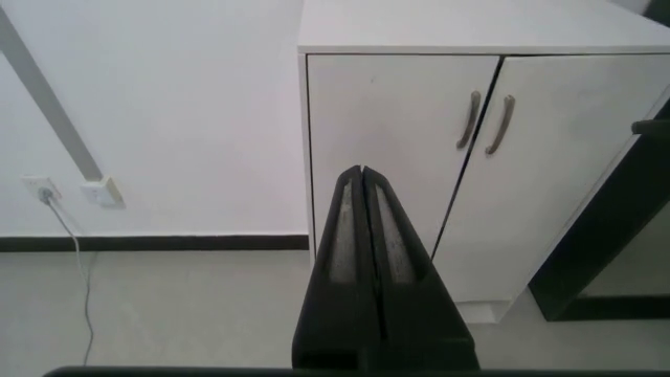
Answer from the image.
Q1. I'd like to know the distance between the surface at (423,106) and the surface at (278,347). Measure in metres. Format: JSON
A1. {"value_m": 0.720}

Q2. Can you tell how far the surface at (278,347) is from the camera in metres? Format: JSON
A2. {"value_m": 0.889}

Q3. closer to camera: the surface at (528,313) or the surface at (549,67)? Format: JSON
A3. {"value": "surface at (549,67)"}

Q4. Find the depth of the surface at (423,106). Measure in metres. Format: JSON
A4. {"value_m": 0.453}

